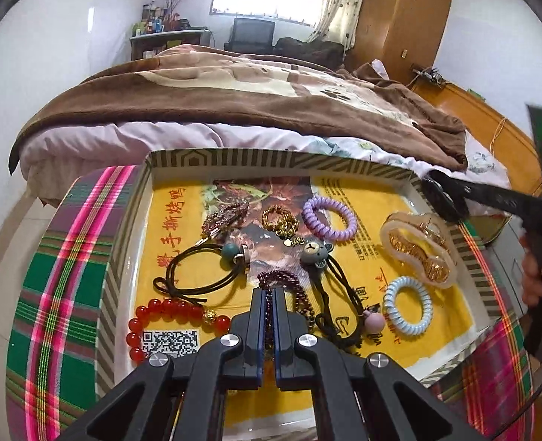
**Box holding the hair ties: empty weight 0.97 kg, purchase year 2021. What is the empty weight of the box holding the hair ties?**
The box's empty weight is 0.97 kg.

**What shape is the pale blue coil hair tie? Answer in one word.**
Round

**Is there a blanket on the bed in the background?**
Yes, there is.

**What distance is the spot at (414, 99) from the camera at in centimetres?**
112.7 cm.

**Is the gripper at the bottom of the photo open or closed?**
It looks closed.

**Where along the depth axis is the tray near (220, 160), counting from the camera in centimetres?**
22.0 cm.

